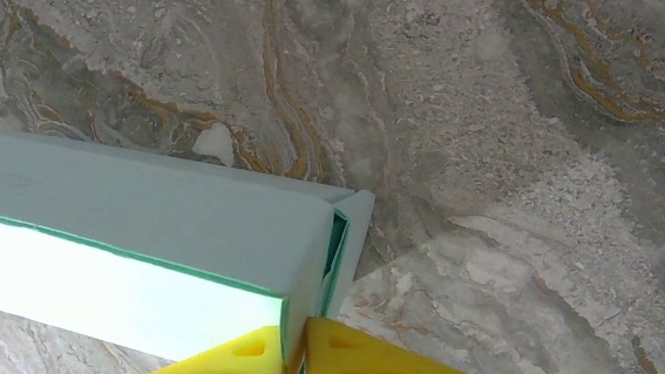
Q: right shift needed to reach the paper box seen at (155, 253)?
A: no
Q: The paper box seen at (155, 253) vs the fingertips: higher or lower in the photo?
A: higher
